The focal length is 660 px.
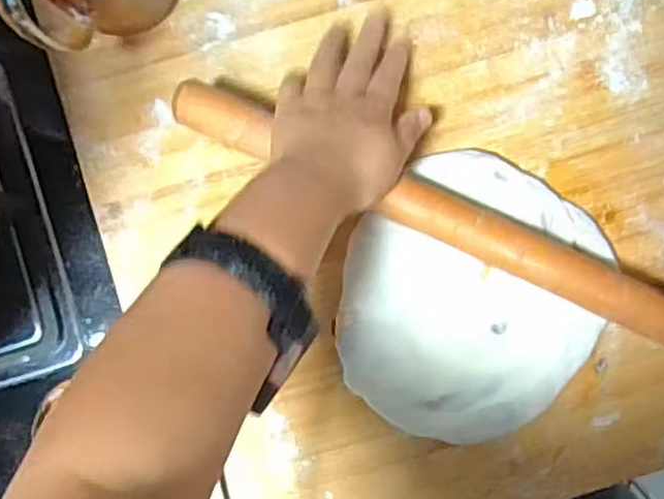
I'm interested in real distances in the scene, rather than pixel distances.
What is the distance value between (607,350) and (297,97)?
0.27 metres

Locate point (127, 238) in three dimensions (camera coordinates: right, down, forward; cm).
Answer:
(-14.2, -0.6, 52.0)

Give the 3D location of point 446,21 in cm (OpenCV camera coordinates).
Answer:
(8.5, -16.3, 48.6)

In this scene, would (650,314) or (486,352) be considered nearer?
(650,314)

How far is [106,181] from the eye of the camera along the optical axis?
0.53 m

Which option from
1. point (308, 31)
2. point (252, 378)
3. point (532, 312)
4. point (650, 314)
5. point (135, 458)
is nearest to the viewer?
point (135, 458)

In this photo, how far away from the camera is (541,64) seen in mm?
470

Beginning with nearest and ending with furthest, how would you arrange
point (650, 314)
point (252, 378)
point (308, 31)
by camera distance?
point (252, 378) → point (650, 314) → point (308, 31)

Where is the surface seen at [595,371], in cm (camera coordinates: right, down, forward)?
(18.7, 8.7, 44.1)

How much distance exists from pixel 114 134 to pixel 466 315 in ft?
0.94

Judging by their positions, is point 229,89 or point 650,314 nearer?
point 650,314

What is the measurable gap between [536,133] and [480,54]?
7.0cm

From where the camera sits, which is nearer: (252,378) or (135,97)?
(252,378)

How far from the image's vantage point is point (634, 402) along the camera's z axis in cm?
43.4

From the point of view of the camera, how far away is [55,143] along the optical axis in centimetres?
54.0

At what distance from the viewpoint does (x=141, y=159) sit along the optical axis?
1.711 ft

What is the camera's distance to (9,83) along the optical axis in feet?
1.81

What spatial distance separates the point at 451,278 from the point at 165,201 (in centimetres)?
21.6

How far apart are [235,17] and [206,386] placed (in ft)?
1.05

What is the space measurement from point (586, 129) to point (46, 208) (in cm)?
39.7

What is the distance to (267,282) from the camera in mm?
335

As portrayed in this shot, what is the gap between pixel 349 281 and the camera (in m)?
0.47

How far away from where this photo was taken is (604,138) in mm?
457
